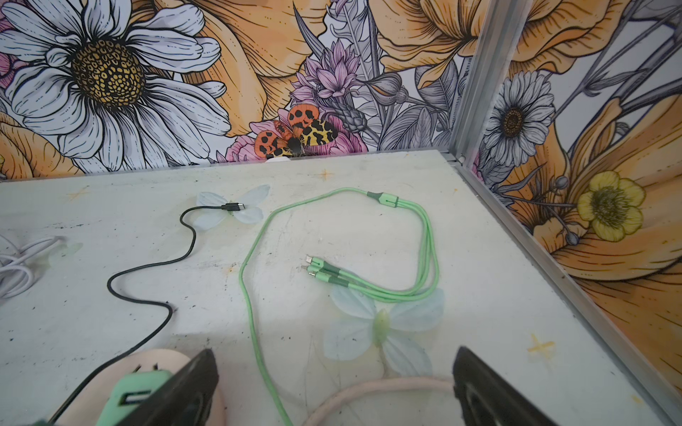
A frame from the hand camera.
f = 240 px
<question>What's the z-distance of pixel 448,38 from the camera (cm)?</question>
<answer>35.9 centimetres.</answer>
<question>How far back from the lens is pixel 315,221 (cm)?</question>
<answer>30.0 centimetres.</answer>
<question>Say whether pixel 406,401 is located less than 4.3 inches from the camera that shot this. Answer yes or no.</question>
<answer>No.</answer>
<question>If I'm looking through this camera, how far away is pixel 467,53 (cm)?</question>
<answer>37.2 centimetres.</answer>
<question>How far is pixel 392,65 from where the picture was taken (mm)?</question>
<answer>376 millimetres.</answer>
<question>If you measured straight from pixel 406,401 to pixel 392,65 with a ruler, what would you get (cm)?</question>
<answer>41.1 centimetres.</answer>
